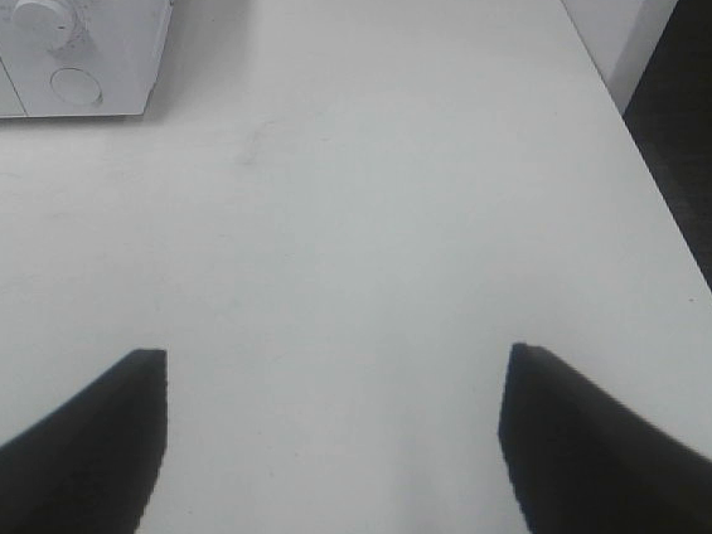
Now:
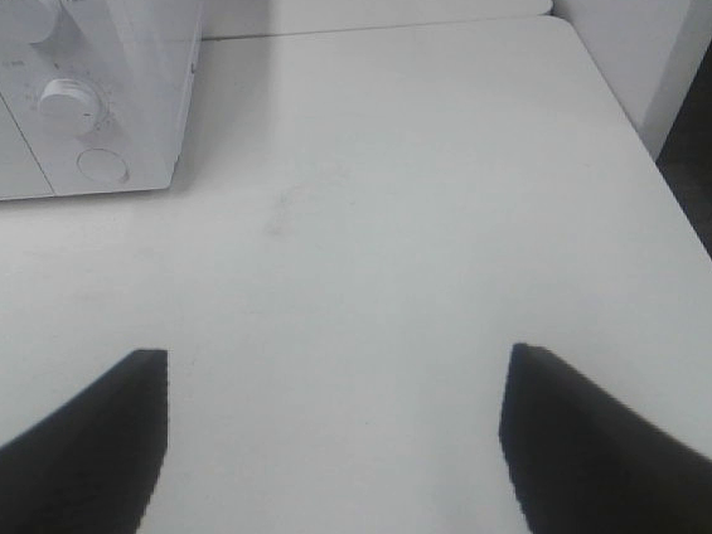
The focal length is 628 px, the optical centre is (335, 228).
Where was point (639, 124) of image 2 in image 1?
[608, 75]
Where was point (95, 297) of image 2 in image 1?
[65, 216]
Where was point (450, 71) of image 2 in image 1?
[429, 19]
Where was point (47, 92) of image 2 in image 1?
[21, 1]
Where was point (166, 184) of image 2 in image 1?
[141, 110]
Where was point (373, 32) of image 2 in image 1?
out of view
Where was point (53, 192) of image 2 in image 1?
[25, 112]
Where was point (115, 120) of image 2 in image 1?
[90, 37]
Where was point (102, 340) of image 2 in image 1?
[72, 256]
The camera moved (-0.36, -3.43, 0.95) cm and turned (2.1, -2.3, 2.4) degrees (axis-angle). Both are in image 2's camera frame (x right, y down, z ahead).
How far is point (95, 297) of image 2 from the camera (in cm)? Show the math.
Match in image 1: (65, 216)
Lens distortion: small
Corrected for the turn = (65, 216) rotated by (-2.1, 2.3, -2.4) degrees = (95, 250)
Shift in y = 250 - 297 = -47 px
Pixels from centre = 250 - 228 = 22 px
Depth = (focal length * move down - pixels from centre * move ahead) / shift = (628 * (-3.43) - 22 * 0.95) / (-47) = (-2154.04 - 20.9) / (-47) = -2174.94 / (-47) = 46.3 cm
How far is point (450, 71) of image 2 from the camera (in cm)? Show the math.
Match in image 1: (429, 19)
Lens distortion: small
Corrected for the turn = (429, 19) rotated by (-2.1, 2.3, -2.4) degrees = (445, 39)
Shift in y = 39 - 71 = -32 px
Pixels from centre = 39 - 228 = -189 px
Depth = (focal length * move down - pixels from centre * move ahead) / shift = (628 * (-3.43) - (-189) * 0.95) / (-32) = (-2154.04 - (-179.55)) / (-32) = -1974.49 / (-32) = 61.7 cm
